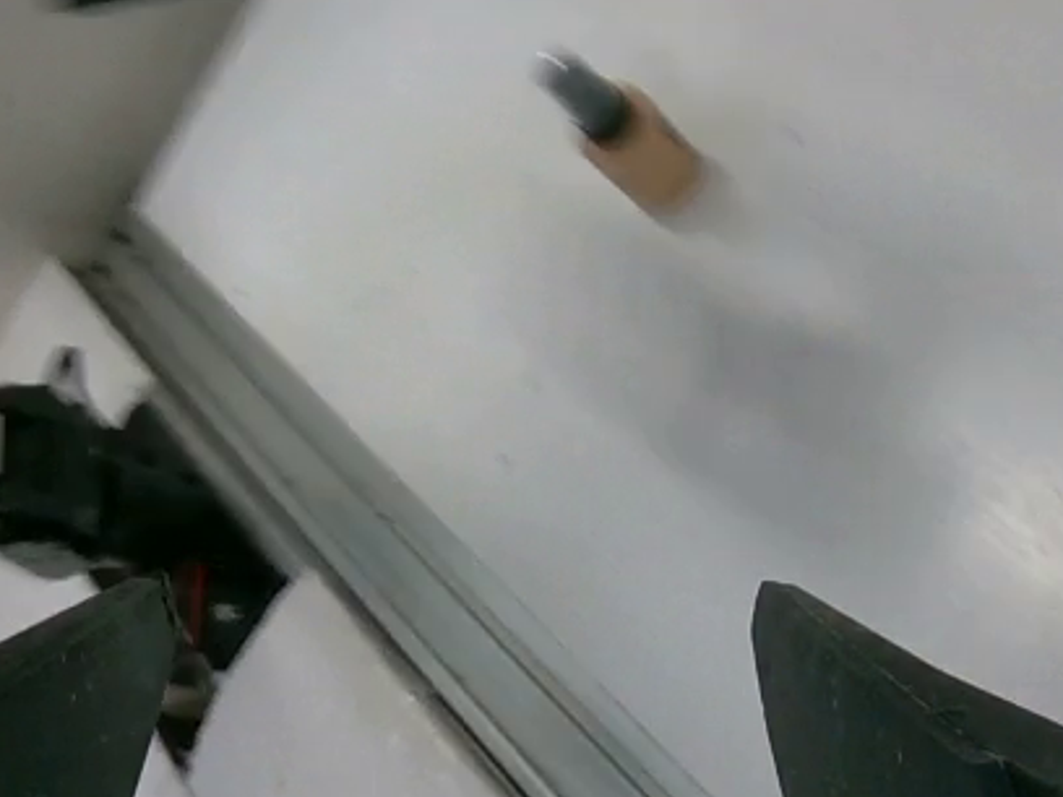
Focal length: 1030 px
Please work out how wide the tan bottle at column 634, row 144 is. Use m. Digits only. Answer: 0.035
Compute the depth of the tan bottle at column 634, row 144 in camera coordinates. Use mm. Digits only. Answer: 431
